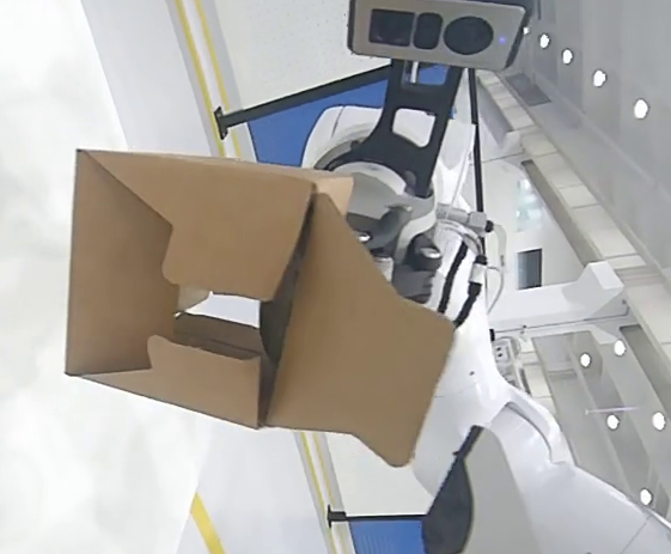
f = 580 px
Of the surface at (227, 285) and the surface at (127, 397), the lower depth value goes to the surface at (227, 285).
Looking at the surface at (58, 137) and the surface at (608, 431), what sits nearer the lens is the surface at (58, 137).
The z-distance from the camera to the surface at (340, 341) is 162 millimetres.
